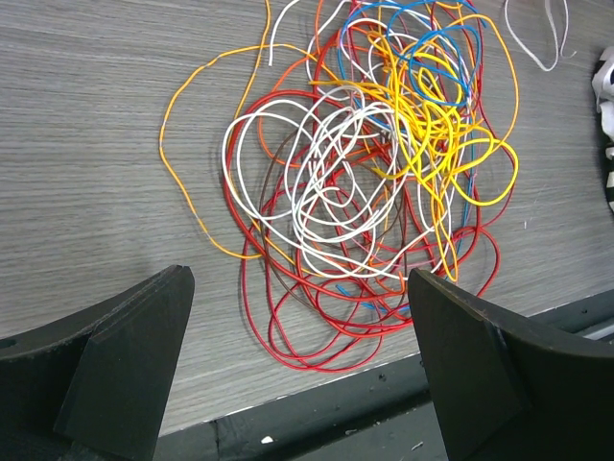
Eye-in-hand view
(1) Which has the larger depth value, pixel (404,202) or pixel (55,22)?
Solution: pixel (404,202)
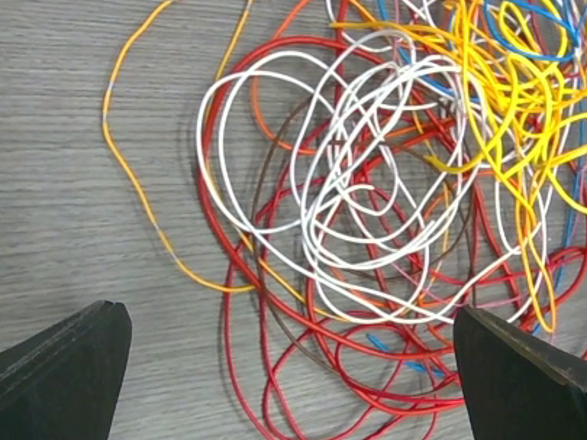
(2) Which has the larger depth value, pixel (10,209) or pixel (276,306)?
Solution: pixel (276,306)
